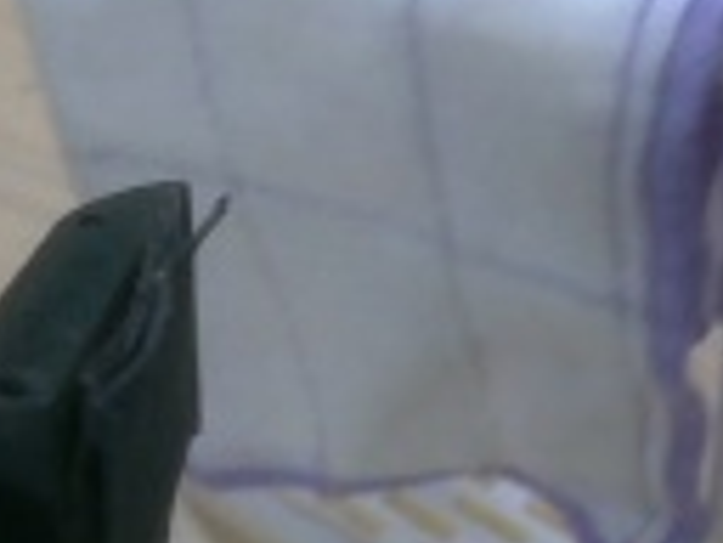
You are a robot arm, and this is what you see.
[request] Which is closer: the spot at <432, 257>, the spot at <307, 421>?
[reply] The spot at <432, 257>
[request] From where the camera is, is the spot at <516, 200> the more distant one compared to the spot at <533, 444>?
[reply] No
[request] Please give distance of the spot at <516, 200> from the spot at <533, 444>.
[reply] 60 mm
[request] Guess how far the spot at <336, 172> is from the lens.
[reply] 208 mm
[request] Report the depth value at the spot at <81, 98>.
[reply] 229 mm
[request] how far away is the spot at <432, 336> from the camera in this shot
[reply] 224 mm
